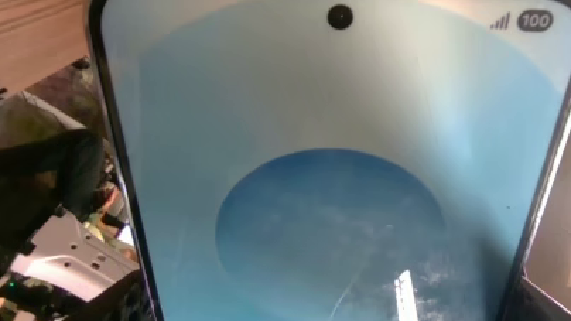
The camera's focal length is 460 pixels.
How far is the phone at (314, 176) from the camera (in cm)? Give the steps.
Real size ~ 7.1 cm
Edges: (120, 176), (551, 176)
Size in the image = 551 - 120 = 431 px
Depth = focal length * real size / size in the image = 460 * 7.1 / 431 = 7.6 cm
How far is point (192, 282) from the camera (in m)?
0.085
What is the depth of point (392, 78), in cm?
6.7
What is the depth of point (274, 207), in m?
0.078
